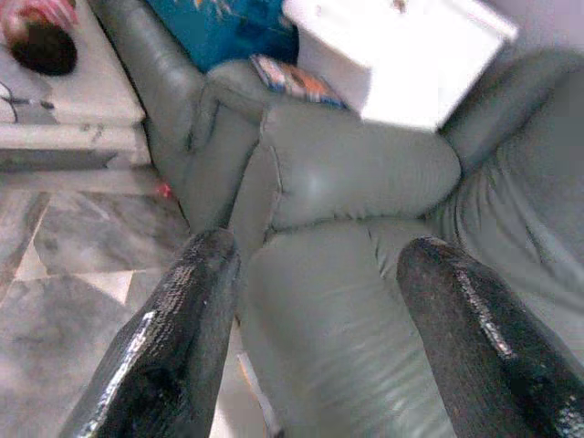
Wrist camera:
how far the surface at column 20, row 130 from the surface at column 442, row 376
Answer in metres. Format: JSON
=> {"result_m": 1.168}
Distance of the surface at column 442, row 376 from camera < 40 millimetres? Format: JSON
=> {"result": false}
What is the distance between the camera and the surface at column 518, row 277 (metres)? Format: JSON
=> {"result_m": 0.818}
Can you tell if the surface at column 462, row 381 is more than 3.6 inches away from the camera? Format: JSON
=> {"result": false}
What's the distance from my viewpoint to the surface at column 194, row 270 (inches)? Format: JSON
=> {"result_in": 3.0}
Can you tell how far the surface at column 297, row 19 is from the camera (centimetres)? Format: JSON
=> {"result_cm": 84.2}
